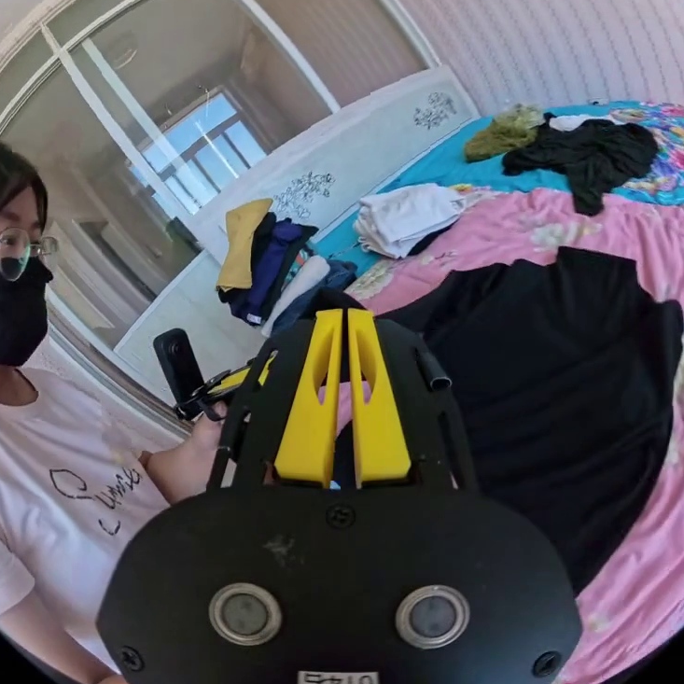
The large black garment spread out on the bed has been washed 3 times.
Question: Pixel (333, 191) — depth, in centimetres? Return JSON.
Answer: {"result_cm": 127.3}

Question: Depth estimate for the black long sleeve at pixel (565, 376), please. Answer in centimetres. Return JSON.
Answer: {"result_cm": 32.9}

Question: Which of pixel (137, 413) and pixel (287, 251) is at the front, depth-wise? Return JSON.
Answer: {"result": "pixel (287, 251)"}

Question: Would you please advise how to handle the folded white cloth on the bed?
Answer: Lift it gently from underneath, keeping it folded.

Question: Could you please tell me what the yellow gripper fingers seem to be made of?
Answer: They seem to be made of plastic.

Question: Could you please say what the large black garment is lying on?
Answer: It is lying on a bed with a pink floral cover.

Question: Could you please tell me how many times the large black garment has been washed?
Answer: The large black garment has been washed 3 times.

